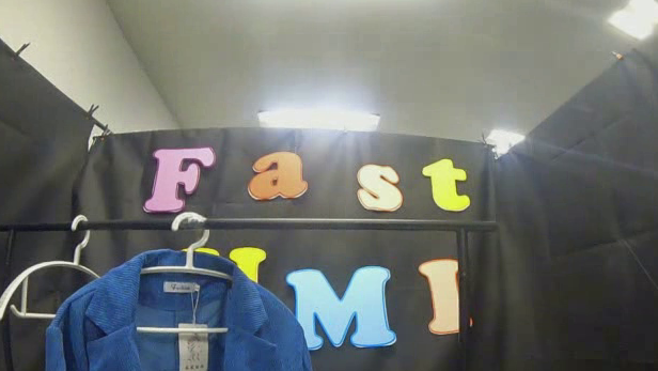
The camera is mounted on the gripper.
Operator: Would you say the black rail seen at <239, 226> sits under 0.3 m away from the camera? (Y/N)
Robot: N
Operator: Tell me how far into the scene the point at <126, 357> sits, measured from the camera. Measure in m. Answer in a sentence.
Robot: From the lens, the point at <126, 357> is about 0.31 m away.
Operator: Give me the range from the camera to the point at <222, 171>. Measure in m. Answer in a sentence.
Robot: Seen from the camera, the point at <222, 171> lies at a depth of 1.28 m.
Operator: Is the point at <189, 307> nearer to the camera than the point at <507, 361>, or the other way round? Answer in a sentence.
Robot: Between the point at <189, 307> and the point at <507, 361>, the nearer to the camera turns out to be the point at <189, 307>.
